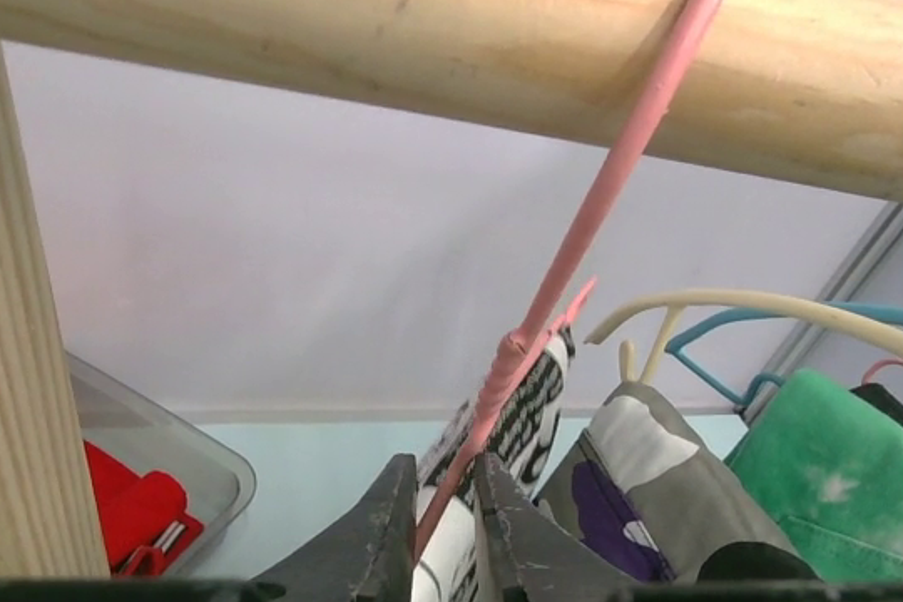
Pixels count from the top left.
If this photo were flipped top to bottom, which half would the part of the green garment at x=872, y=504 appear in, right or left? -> right
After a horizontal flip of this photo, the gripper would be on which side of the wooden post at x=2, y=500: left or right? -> left
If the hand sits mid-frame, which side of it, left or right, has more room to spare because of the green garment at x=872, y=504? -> left
